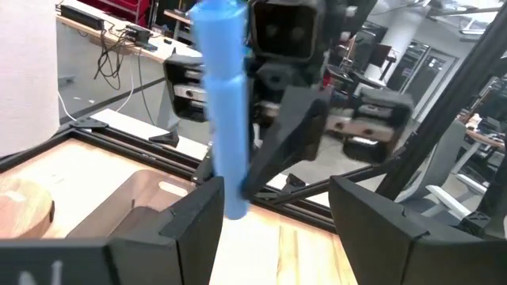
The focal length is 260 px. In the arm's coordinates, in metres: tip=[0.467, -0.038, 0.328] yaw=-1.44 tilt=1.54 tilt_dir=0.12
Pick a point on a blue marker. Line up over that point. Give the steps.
Blue marker: pixel (217, 15)
Going straight down, the gripper lands: below the image
Offset right in the image ≈ -0.045 m
Offset up in the image ≈ 0.001 m
Image right, in the arm's axes = (cos(yaw), sin(yaw)) = (cos(-1.44), sin(-1.44)) = (0.130, -0.991)
Image up, in the arm's axes = (-sin(yaw), cos(yaw)) = (0.991, 0.130)
Move = offset right × image right + offset up × image up = -0.045 × (0.130, -0.991) + 0.001 × (0.991, 0.130) = (-0.005, 0.045) m
Goal = tip + move = (0.467, -0.038) + (-0.005, 0.045) = (0.462, 0.007) m
Distance to move = √((-0.005)² + 0.045²) = 0.045 m
Lined up before moving (within 0.02 m)? 0.045 ≥ 0.02, so no
